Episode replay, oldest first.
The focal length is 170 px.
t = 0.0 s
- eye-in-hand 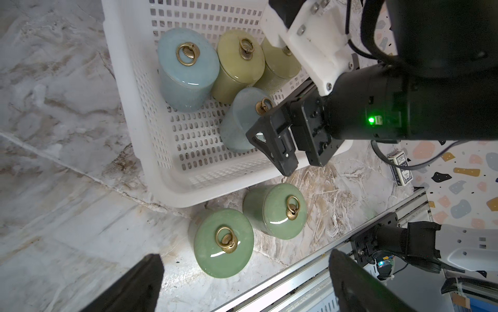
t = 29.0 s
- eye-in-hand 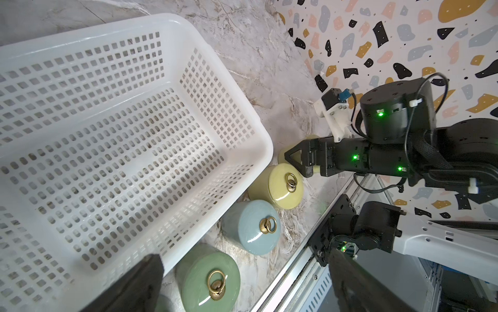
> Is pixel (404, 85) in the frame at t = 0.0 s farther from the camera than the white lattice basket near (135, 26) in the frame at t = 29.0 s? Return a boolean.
False
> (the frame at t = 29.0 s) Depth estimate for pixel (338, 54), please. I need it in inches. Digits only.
21.6
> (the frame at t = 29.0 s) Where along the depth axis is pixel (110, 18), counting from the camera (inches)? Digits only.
12.4
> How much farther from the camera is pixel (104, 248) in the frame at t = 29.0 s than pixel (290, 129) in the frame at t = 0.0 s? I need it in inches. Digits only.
3.3
